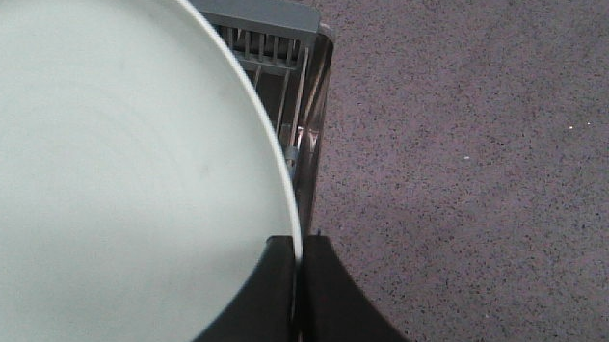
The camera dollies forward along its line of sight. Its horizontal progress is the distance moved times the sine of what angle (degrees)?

roughly 27 deg

